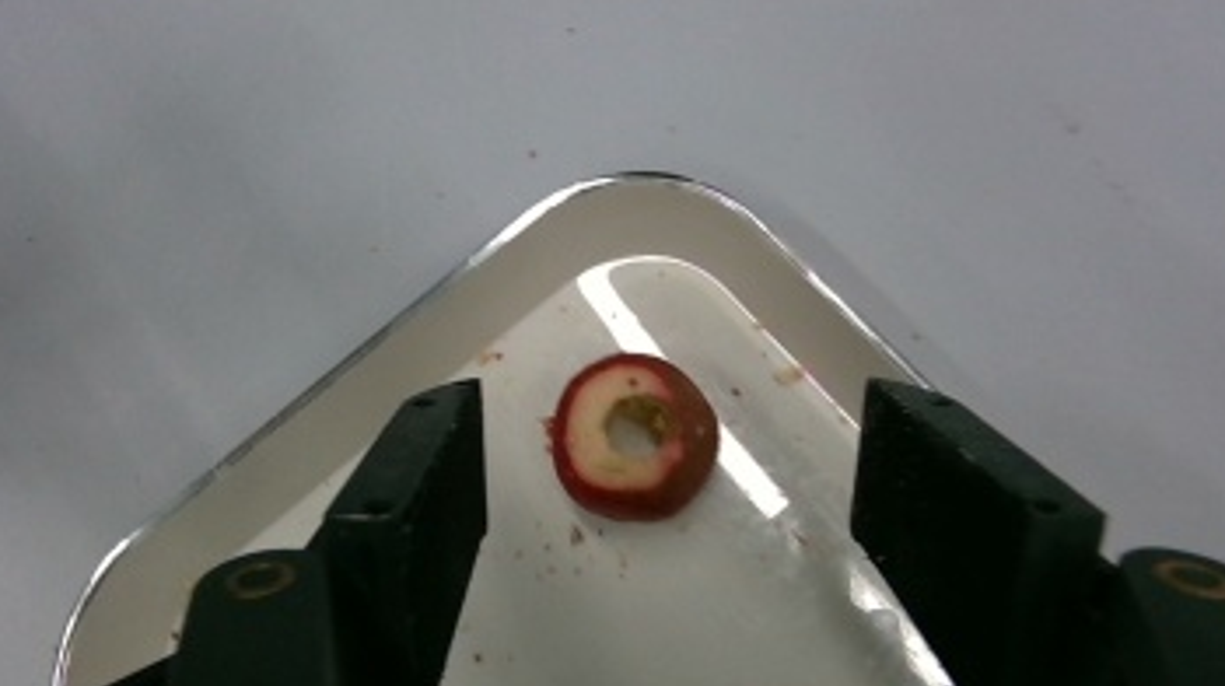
how wide would u say the cored fruit seen at [635, 428] is -> around 27 mm
If I'm looking through this camera, how far away is the cored fruit seen at [635, 428]? -> around 126 mm
Range to the shallow white tray? -> around 132 mm
